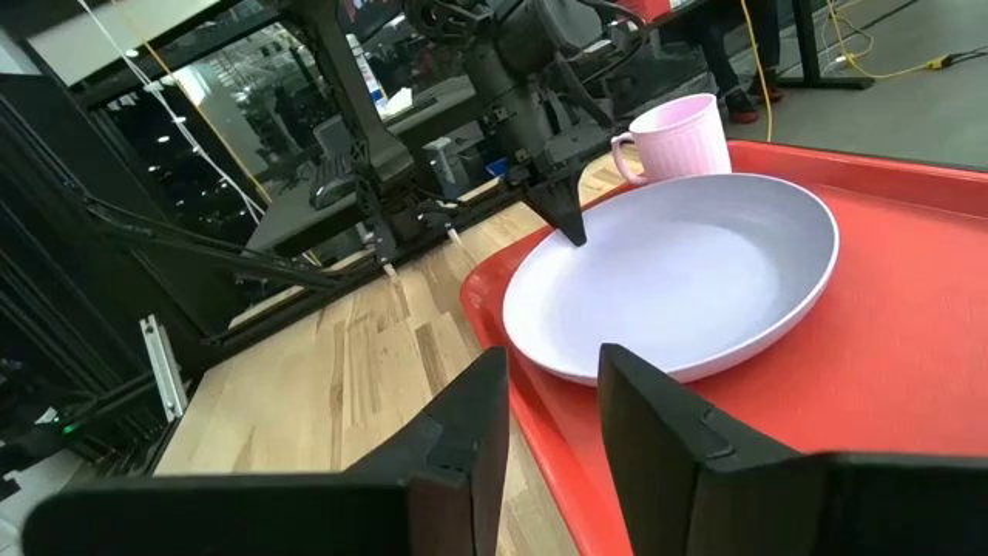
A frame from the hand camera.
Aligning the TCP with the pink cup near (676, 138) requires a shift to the right.
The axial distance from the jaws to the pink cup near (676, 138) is 40 centimetres.
